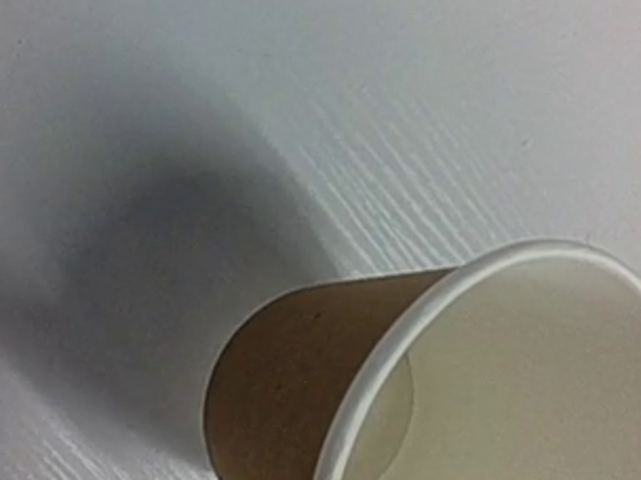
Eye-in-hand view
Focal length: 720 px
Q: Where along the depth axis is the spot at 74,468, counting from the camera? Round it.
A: around 0.17 m
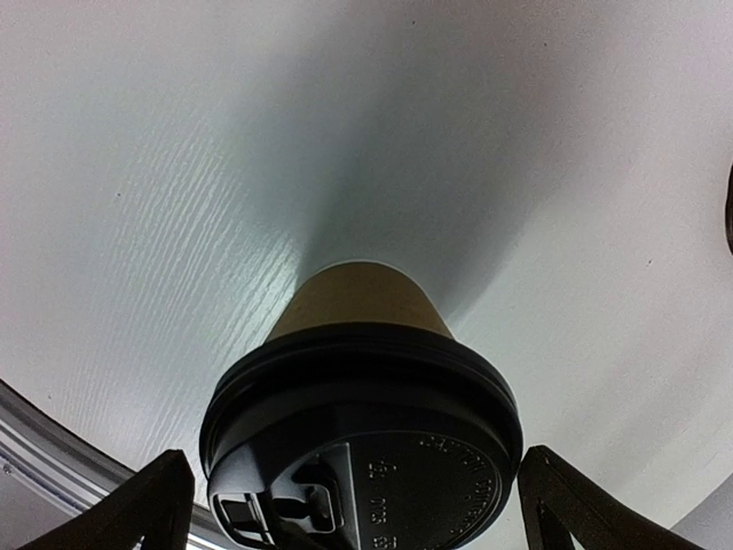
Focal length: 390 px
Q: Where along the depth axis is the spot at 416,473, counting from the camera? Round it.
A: around 0.08 m
